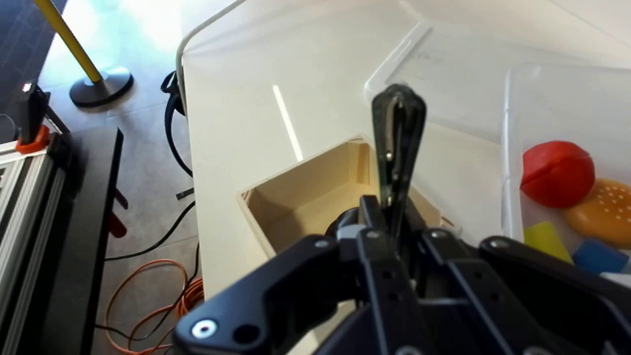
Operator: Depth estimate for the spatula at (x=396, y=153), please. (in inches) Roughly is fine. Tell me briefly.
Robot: Roughly 6 in from the viewpoint.
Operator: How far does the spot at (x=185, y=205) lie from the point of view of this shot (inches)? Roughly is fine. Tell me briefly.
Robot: Somewhere near 59 in.
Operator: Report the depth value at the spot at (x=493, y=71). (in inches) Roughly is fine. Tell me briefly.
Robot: The depth is 19 in.
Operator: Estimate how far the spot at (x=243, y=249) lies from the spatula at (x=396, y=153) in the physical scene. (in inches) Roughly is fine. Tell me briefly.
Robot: I'd say 9 in.
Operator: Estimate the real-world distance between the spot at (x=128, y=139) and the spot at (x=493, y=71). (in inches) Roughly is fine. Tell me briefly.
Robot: About 70 in apart.
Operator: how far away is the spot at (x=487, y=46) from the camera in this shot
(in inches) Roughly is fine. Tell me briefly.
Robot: The camera is 20 in from the spot at (x=487, y=46).
